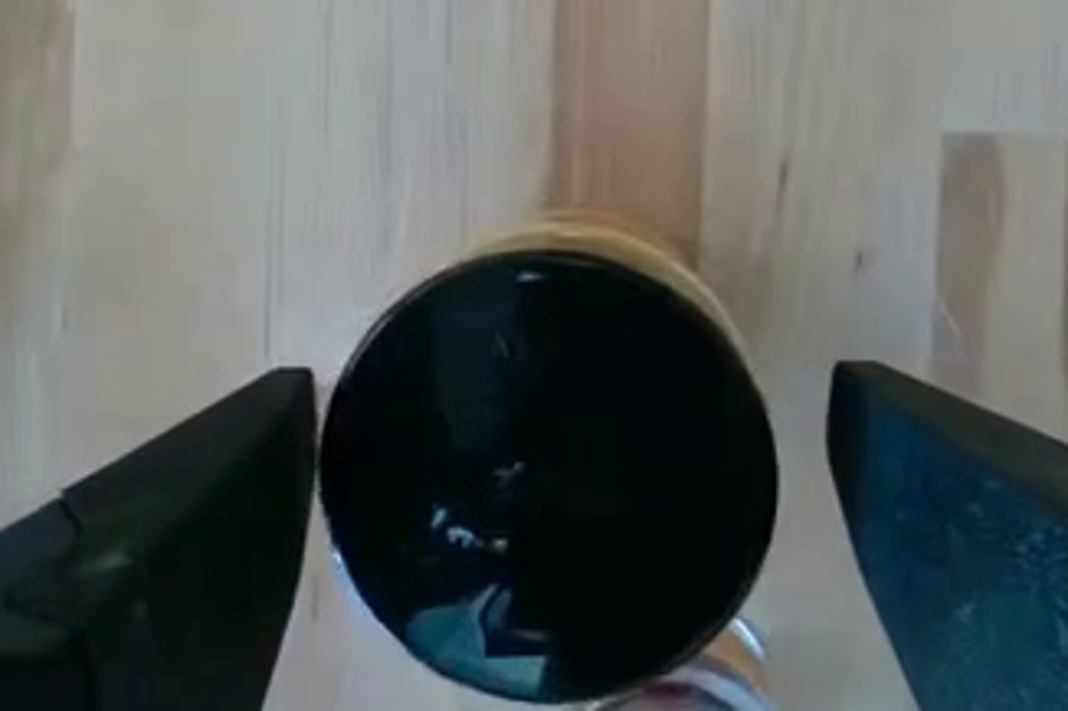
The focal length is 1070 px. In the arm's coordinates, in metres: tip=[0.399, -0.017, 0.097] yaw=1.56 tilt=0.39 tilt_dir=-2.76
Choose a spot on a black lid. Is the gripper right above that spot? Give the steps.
Black lid: at (548, 473)
Spot straight below the gripper: (569, 406)
Gap right in the image ~ -0.003 m
Gap up in the image ~ -0.007 m
Image right, in the arm's axes = (cos(yaw), sin(yaw)) = (cos(1.56), sin(1.56)) = (0.011, 1.000)
Image up, in the arm's axes = (-sin(yaw), cos(yaw)) = (-1.000, 0.011)
Move = gap right * image right + gap up * image up = -0.003 * (0.011, 1.000) + (-0.007) * (-1.000, 0.011) = (0.007, -0.003) m
Target = tip + move = (0.399, -0.017) + (0.007, -0.003) = (0.406, -0.020) m
Length of the move = sqrt(0.007**2 + (-0.003)**2) = 0.008 m
Lined up (within 0.02 m)? 0.008 < 0.02, so yes
